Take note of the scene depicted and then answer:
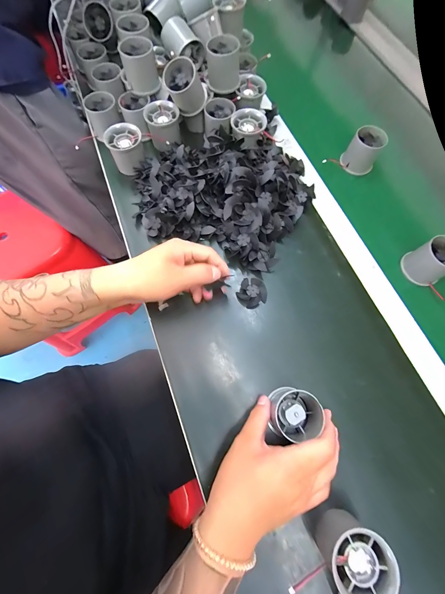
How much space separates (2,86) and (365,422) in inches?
28.76

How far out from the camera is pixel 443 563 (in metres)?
0.269

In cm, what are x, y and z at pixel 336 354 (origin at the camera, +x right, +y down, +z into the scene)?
(16.7, 8.4, 37.6)

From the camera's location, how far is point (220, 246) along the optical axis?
0.387 metres

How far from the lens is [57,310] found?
290 mm

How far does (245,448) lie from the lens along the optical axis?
0.849ft

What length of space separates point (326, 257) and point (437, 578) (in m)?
0.378

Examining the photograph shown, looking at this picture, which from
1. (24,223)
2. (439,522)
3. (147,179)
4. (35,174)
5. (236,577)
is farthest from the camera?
(24,223)

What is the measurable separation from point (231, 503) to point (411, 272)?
1.262 feet

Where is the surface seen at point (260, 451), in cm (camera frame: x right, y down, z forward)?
(3.8, 15.3, 25.3)

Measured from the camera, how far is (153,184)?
1.322ft

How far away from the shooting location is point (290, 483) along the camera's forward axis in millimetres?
232

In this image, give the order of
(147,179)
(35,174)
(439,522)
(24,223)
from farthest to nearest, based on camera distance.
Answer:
(24,223) > (35,174) > (147,179) > (439,522)

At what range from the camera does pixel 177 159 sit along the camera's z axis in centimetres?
40.7

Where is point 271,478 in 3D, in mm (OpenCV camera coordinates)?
(45, 167, 235)

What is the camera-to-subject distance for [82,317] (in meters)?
0.312

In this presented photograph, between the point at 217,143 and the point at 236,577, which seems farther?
the point at 217,143

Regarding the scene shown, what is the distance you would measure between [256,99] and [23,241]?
27.47 inches

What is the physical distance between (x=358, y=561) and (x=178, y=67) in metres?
0.637

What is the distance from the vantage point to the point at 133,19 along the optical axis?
412 mm

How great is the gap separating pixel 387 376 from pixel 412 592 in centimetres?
21.6

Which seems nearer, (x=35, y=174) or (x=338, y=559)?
(x=338, y=559)

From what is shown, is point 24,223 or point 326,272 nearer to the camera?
point 326,272
